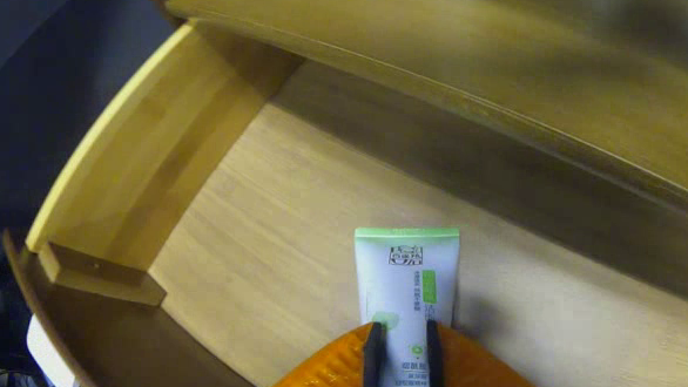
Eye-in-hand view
> Where in the image do you see the wooden drawer, and how far from the camera (in inches)?
(146, 137), 8.3 in
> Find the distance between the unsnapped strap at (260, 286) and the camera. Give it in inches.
unsnapped strap not visible
> How far back from the lens is point (173, 224)? Give it in inches.
10.3
